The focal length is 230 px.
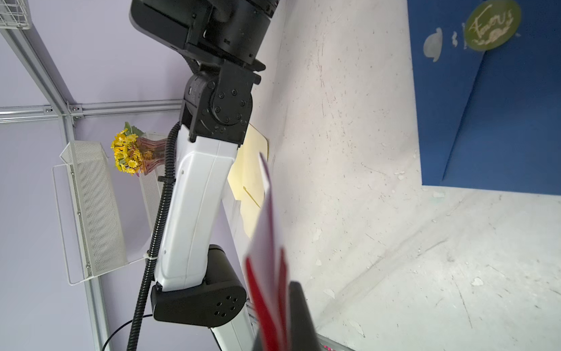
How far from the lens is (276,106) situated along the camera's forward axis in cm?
40.0

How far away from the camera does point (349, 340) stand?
14.34 inches

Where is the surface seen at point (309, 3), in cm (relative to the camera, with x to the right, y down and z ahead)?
(3.8, -20.9, 28.6)

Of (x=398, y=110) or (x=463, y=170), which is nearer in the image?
(x=463, y=170)

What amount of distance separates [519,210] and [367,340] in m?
0.26

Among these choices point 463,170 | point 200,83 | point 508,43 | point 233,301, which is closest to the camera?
point 508,43

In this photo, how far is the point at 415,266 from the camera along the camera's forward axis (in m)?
0.24

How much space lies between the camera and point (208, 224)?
27.9cm

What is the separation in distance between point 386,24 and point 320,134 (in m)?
0.14

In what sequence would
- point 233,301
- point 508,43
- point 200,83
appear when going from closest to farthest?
point 508,43 < point 200,83 < point 233,301

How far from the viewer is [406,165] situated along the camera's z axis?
226mm

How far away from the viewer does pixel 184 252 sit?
275 mm

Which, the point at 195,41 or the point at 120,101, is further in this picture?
the point at 120,101

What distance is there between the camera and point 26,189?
0.64 meters

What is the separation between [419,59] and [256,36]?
0.16 metres

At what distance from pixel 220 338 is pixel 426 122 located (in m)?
0.41

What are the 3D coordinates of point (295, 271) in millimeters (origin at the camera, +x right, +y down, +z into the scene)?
(31, 179, 466)

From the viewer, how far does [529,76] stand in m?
0.14

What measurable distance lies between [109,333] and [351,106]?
0.84 m

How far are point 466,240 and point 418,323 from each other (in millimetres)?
115

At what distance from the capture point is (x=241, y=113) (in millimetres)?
240

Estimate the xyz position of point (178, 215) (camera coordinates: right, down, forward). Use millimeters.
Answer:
(-115, 41, 258)

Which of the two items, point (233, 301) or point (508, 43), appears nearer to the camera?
point (508, 43)
